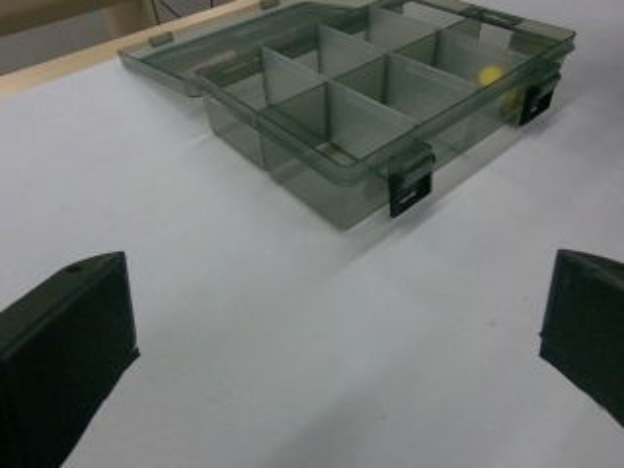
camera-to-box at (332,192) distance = 0.202 m
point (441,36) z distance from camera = 0.273 m
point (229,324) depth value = 0.180 m
